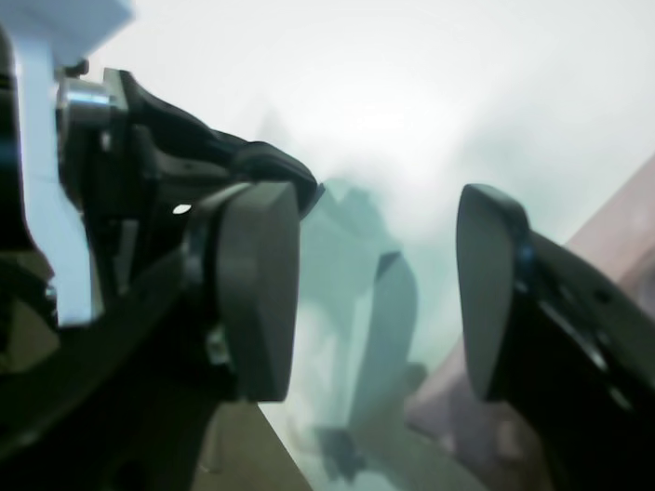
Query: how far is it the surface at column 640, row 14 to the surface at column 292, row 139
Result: approximately 180 millimetres
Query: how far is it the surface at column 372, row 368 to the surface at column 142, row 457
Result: approximately 177 millimetres
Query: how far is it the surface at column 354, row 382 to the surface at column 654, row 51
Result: approximately 189 millimetres
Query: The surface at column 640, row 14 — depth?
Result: approximately 174 millimetres
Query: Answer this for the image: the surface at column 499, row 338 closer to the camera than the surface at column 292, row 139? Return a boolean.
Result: true
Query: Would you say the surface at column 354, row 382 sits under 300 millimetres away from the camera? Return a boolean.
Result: true
